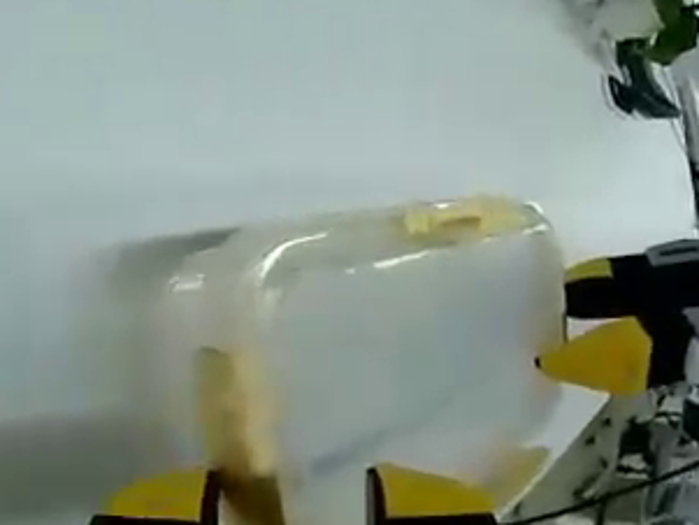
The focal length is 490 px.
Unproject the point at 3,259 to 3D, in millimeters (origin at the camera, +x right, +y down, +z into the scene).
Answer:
(-105, 0, 123)

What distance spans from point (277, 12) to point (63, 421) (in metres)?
0.19

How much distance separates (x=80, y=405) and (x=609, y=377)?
0.640 feet

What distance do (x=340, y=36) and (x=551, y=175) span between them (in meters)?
0.24

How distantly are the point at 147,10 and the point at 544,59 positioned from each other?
36.5 cm

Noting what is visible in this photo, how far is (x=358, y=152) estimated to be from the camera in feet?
0.75

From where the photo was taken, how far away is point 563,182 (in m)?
0.40

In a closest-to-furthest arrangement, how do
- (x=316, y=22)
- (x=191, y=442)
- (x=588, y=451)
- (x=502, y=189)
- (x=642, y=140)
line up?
(x=191, y=442)
(x=316, y=22)
(x=502, y=189)
(x=642, y=140)
(x=588, y=451)

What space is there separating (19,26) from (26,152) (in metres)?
0.04

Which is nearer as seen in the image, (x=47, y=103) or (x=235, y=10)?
(x=47, y=103)

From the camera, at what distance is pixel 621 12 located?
1.606ft

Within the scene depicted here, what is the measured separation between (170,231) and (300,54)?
0.10 meters

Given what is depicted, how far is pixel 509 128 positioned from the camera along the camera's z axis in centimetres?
33.6

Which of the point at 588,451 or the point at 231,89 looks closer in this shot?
the point at 231,89

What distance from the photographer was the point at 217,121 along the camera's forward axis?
0.18 m

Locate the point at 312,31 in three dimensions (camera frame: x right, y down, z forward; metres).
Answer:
(-0.016, -0.108, 0.212)

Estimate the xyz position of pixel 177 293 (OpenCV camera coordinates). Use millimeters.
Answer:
(-60, 11, 164)

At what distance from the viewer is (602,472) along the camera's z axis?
2576 mm

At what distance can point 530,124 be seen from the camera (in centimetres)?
36.0

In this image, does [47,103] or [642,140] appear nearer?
[47,103]

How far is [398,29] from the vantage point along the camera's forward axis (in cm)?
25.5

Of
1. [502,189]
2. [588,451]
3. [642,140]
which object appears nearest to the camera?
[502,189]

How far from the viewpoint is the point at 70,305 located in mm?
138
